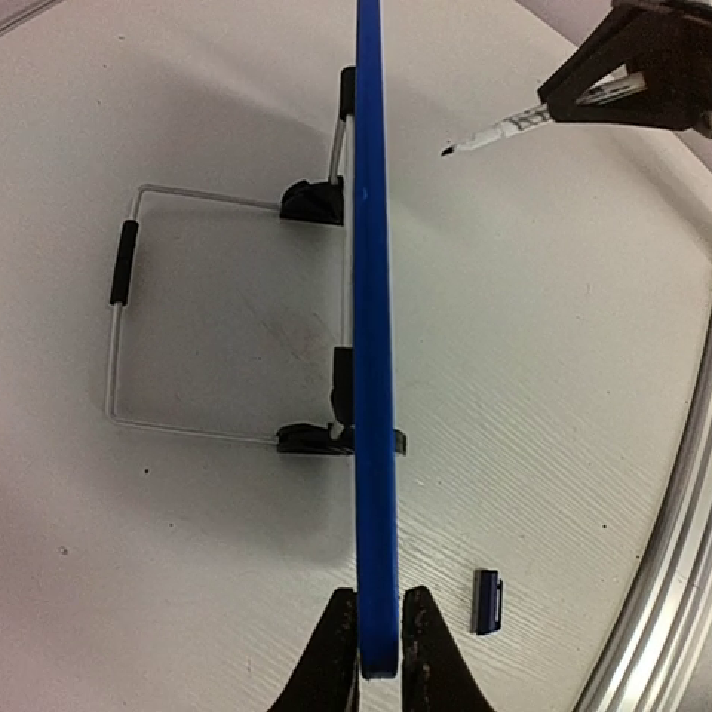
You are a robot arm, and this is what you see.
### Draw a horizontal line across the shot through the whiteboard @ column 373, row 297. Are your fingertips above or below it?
below

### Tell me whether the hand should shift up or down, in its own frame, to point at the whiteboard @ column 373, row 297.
up

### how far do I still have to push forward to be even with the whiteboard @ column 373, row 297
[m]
0.015

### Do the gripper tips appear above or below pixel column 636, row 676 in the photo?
above

